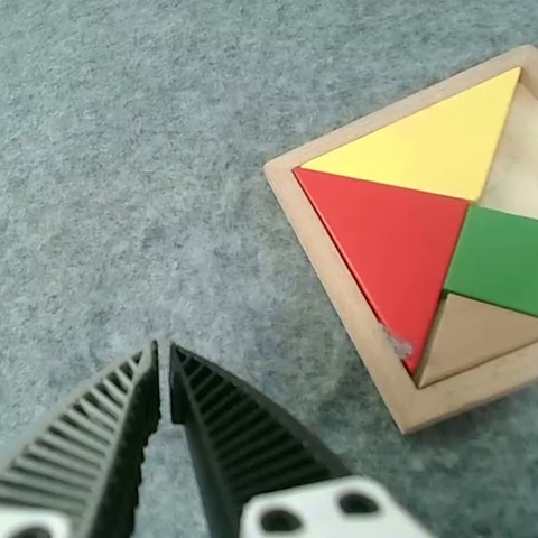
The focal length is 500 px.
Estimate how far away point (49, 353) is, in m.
0.216
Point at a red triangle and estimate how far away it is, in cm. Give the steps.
Position in the image: (395, 234)
Edges: (351, 272), (466, 205)
Apparent size = sqrt((466 - 351)^2 + (272 - 205)^2) = 133 px
Real size ≈ 4.7 cm
Distance = focal length * real size / apparent size = 500 * 4.7 / 133 = 17.7 cm
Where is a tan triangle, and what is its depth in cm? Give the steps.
Position in the image: (476, 331)
Edges: (470, 299), (494, 358)
Apparent size = sqrt((494 - 470)^2 + (358 - 299)^2) = 64 px
Real size ≈ 2.0 cm
Distance = focal length * real size / apparent size = 500 * 2.0 / 64 = 15.6 cm
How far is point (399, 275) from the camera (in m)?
0.176
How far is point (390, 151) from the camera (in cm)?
20.2
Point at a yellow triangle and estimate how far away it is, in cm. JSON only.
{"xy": [439, 150], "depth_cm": 19.6}
